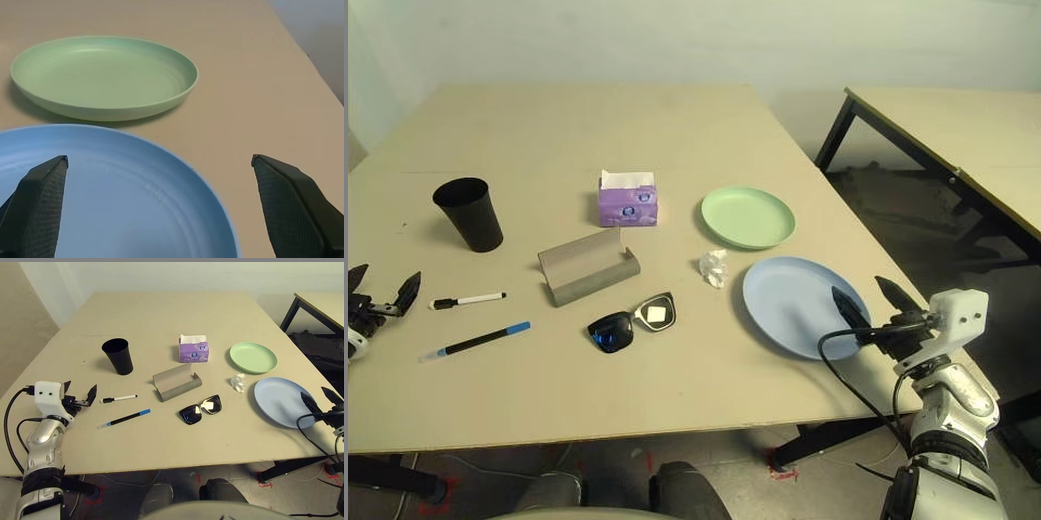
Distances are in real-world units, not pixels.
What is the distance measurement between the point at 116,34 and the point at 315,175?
372 mm

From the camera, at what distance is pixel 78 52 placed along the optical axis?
1.312 ft

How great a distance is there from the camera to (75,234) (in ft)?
0.62

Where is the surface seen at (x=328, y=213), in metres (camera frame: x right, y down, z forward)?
(0.042, 0.023, 0.091)

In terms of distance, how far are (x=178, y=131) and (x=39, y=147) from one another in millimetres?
124

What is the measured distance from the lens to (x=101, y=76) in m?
0.36

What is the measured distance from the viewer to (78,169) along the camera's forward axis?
237mm

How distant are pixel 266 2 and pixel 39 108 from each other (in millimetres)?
691

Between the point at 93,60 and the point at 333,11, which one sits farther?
the point at 333,11

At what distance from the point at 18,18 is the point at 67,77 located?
0.879 ft

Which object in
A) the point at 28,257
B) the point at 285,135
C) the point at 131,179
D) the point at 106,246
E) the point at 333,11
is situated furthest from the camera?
the point at 333,11

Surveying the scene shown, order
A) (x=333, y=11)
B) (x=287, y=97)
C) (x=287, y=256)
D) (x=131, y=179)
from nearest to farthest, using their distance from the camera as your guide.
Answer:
(x=287, y=256) → (x=131, y=179) → (x=287, y=97) → (x=333, y=11)

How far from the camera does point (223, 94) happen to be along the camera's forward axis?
376mm

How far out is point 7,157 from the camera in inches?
9.23

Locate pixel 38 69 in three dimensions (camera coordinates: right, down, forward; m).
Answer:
(-0.150, -0.067, 0.350)

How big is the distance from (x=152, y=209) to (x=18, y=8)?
53.6 cm

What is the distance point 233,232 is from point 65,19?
49.1 centimetres

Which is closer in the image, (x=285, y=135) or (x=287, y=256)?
(x=287, y=256)

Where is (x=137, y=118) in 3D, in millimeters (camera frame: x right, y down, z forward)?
(-34, -9, 305)

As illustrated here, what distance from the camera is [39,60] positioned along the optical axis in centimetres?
36.1

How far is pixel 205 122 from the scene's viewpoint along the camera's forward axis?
32.0cm

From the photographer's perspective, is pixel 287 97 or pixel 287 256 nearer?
pixel 287 256

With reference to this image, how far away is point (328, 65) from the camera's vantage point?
1.16 metres
